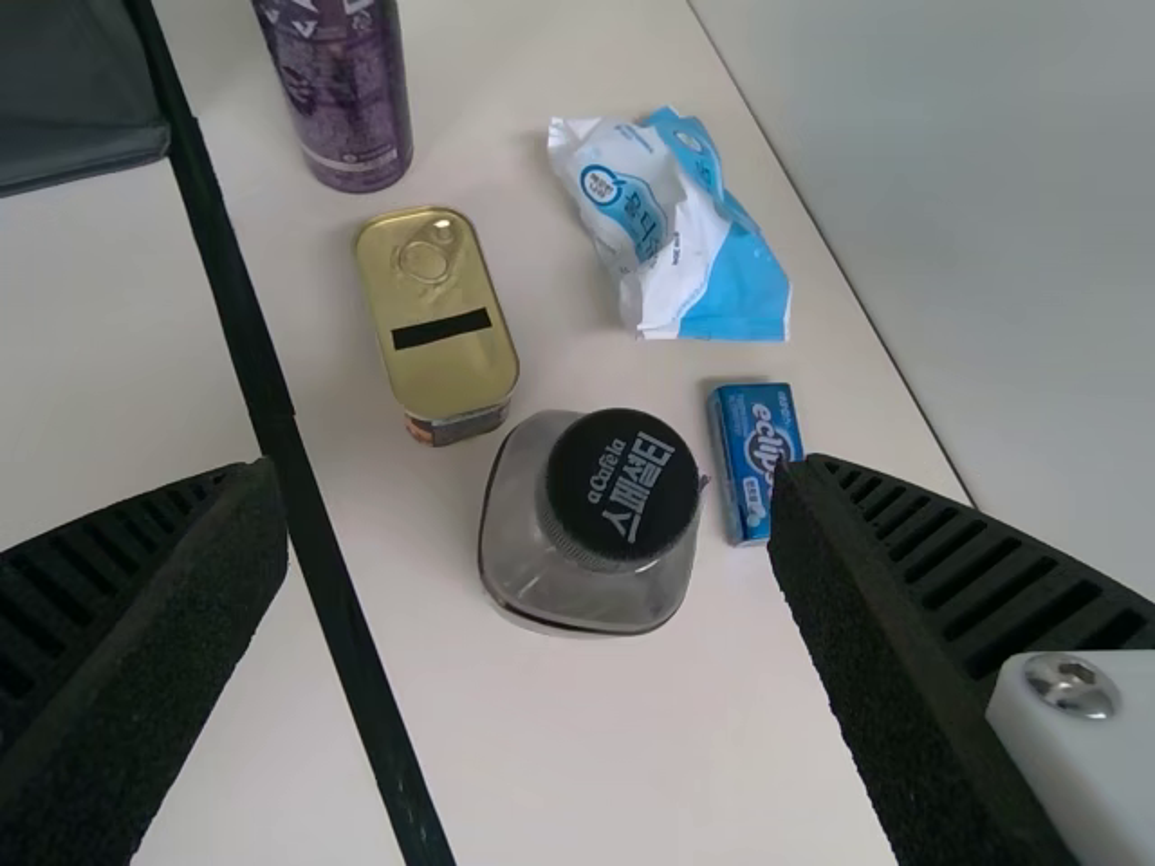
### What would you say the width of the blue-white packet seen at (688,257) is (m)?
Just about 0.074 metres.

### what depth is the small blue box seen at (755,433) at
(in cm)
It's 34.3 centimetres away.

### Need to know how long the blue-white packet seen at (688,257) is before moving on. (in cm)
I make the blue-white packet seen at (688,257) about 11.2 centimetres.

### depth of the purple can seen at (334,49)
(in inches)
Roughly 11.1 inches.

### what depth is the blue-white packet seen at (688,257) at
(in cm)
It's about 31.5 centimetres away.

